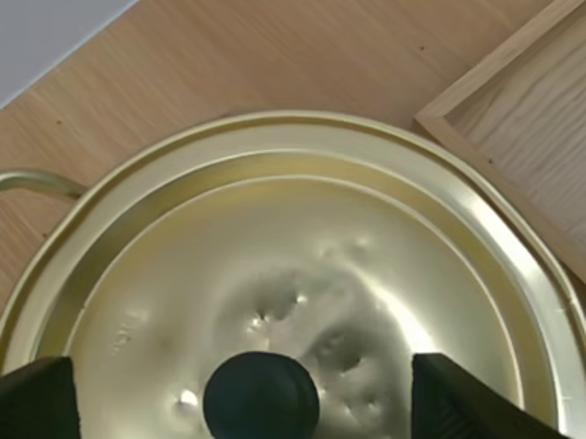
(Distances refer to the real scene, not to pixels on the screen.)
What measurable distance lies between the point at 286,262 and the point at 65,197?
0.248ft

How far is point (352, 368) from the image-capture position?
0.517 ft

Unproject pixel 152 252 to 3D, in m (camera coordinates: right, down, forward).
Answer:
(-0.043, 0.010, 0.180)

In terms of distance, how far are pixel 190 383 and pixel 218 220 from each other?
0.049 meters

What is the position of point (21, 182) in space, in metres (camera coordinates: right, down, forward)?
(-0.082, -0.011, 0.179)

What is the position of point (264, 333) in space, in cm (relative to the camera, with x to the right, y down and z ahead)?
(-0.8, 3.2, 16.4)

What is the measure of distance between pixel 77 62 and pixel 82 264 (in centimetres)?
15.0

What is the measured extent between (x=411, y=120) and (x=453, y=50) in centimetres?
3.9

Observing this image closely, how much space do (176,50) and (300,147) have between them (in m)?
0.135

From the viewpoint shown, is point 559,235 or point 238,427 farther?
point 559,235

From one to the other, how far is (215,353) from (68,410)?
5.7 cm

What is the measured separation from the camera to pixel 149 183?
0.182m

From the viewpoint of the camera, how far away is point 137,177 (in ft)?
0.598

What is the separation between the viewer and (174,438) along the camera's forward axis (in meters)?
0.159

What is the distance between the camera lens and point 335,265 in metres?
0.169

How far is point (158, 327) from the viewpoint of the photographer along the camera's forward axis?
172 millimetres

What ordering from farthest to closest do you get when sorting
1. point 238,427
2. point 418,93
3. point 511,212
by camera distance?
point 418,93 > point 511,212 > point 238,427

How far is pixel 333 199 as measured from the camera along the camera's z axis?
0.178m

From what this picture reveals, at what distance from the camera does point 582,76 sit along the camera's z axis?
9.54 inches

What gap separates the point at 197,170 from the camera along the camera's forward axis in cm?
18.2

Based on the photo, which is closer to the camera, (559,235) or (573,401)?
(573,401)

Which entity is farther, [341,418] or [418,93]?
[418,93]

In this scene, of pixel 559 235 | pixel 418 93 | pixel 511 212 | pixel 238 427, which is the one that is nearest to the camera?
pixel 238 427
